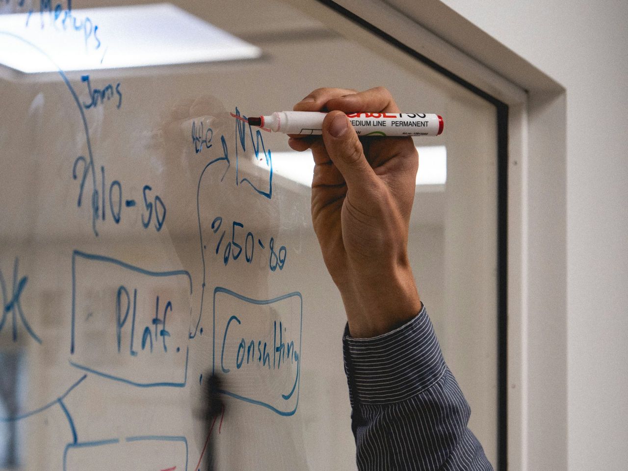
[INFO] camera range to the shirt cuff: 69.2 centimeters
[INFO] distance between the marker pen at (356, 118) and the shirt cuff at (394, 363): 17.8 centimeters
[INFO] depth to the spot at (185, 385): 63.1 centimeters
